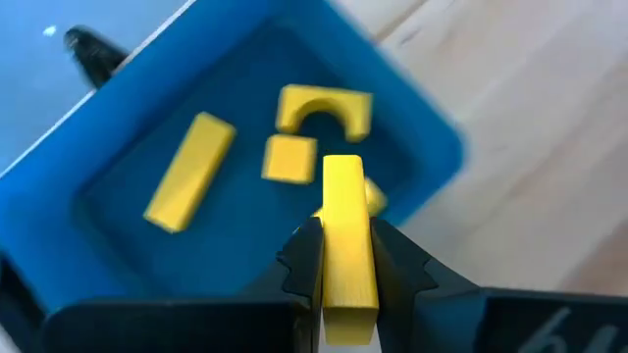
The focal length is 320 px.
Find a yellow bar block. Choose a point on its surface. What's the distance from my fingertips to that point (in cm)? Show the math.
Where the fingertips would meet: at (345, 235), depth ≈ 11.0 cm
Yellow bar block: at (203, 147), depth ≈ 24.4 cm
Ahead = object depth − fingertip depth = 24.4 − 11.0 = 13.4 cm
Right of the fingertips ≈ -9.6 cm
Down from the fingertips ≈ -4.4 cm
Total distance = √(ahead² + right² + down²) = √(13.4² + (-9.6)² + (-4.4)²) = 17.1 cm
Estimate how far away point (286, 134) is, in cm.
25.5
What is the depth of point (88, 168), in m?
0.248
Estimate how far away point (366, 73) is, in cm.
21.8
